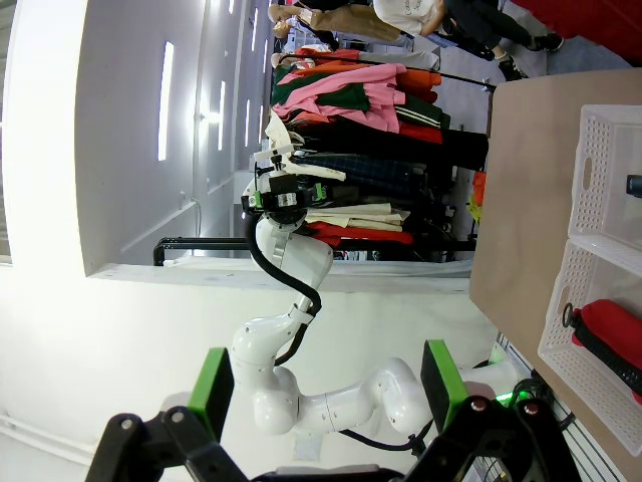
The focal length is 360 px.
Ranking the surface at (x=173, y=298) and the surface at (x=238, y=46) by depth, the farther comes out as the surface at (x=238, y=46).
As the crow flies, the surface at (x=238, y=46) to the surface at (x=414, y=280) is 453 centimetres.
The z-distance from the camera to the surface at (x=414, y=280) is 158 centimetres.
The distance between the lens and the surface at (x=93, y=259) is 155 centimetres.
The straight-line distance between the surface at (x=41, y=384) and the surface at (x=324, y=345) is 166 centimetres.
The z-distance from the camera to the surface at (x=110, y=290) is 140 centimetres.
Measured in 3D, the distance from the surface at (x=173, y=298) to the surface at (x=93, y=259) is 55 centimetres.
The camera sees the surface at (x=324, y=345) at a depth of 155 centimetres.
